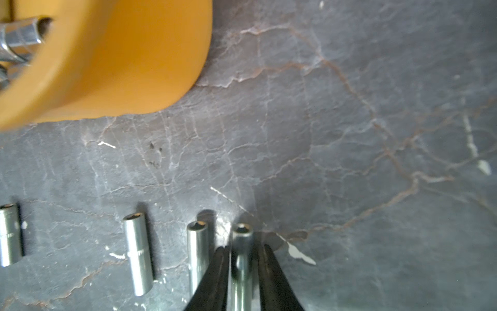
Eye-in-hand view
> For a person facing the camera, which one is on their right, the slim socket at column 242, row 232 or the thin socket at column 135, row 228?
the thin socket
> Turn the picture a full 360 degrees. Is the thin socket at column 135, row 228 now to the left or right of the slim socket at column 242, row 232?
left
